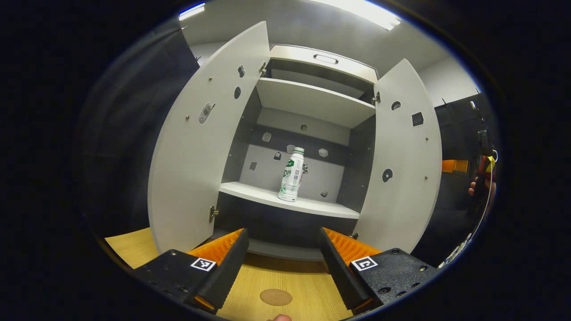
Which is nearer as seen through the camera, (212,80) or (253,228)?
(212,80)

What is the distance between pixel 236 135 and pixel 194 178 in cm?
25.1

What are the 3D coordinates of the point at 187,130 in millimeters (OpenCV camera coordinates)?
(-169, -65, 202)

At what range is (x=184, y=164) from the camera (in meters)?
0.22

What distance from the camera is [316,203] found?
553 mm

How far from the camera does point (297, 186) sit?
0.47 meters

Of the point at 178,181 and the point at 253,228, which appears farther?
the point at 253,228

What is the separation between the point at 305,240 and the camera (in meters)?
0.53

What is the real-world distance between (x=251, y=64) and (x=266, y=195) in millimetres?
502

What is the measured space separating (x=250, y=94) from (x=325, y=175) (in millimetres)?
536

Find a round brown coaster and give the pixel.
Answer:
[275, 297]

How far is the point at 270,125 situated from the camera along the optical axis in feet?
2.27

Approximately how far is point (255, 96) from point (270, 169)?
38.6cm

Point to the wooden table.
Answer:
(130,243)

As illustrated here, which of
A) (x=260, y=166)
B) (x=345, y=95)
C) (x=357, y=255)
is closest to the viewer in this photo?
(x=357, y=255)

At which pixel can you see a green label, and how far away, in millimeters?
[291,174], 464 millimeters

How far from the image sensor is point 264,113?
0.69m

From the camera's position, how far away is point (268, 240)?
0.46m

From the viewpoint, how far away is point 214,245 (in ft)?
0.32

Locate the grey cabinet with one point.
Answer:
[308,100]

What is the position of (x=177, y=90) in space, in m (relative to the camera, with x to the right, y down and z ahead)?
(-0.164, -0.127, 0.144)
